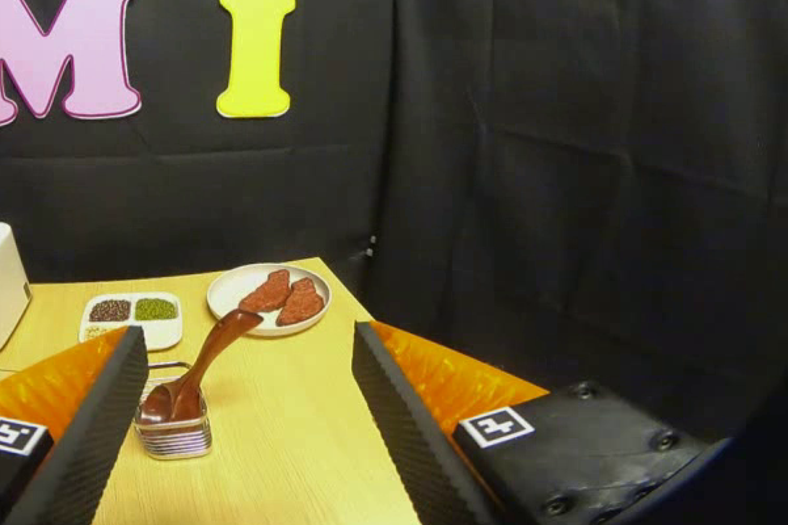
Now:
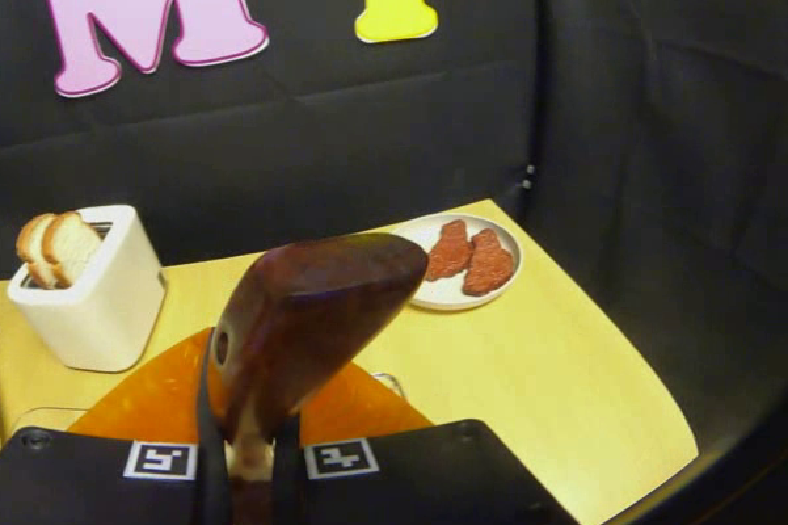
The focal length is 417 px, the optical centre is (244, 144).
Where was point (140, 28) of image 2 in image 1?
[40, 79]
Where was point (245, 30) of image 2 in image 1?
[124, 94]
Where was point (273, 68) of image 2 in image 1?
[142, 129]
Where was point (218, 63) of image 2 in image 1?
[97, 118]
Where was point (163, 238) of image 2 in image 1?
[31, 260]
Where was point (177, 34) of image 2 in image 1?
[68, 89]
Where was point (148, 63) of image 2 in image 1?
[41, 110]
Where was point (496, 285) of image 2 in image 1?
[302, 319]
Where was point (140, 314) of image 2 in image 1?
[6, 313]
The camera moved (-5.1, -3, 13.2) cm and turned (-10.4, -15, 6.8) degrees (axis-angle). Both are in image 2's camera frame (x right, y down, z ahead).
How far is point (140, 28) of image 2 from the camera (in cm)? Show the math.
In image 1: (40, 79)
Lens distortion: too large to triangulate
Depth by eye ~ 61.1 cm
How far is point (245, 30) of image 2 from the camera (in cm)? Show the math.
In image 1: (124, 94)
Lens distortion: too large to triangulate
Depth by eye ~ 63.2 cm
